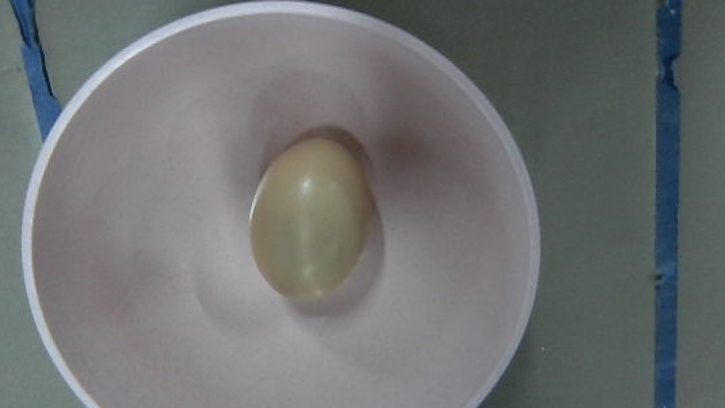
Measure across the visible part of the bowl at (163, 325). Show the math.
Actual span ≈ 14.7 cm
Edge pixels: (22, 245), (538, 245)
Apparent span = 538 − 22 = 516 px
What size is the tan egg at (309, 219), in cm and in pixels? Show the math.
Actual span ≈ 5.5 cm
Edge pixels: (290, 297), (329, 140)
Apparent span = √((329 − 290)² + (297 − 140)²) = 162 px
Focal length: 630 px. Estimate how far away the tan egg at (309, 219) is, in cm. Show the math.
Distance = focal length × actual span ÷ apparent span = 630 × 5.5 ÷ 162 = 21.4 cm
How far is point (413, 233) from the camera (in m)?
0.225
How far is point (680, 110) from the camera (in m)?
0.231
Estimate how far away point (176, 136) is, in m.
0.205
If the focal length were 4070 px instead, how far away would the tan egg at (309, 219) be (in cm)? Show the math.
Distance = focal length × actual span ÷ apparent span = 4070 × 5.5 ÷ 162 = 138.2 cm
